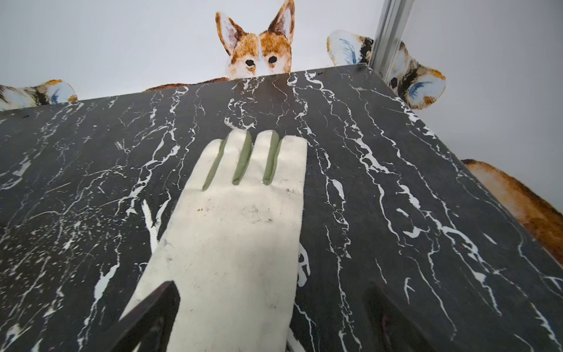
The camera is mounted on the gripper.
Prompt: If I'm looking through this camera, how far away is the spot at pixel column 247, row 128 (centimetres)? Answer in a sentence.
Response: The spot at pixel column 247, row 128 is at a depth of 29.2 centimetres.

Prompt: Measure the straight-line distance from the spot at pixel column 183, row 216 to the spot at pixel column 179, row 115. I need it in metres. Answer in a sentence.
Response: Going straight from the spot at pixel column 183, row 216 to the spot at pixel column 179, row 115 covers 0.196 metres.

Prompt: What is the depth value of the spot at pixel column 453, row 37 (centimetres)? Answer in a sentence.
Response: The camera sees the spot at pixel column 453, row 37 at a depth of 27.0 centimetres.

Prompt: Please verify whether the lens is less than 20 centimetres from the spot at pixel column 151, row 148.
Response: no

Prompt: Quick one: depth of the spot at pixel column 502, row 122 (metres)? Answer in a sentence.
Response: The estimated depth of the spot at pixel column 502, row 122 from the camera is 0.224 metres.

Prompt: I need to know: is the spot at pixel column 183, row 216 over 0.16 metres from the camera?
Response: yes

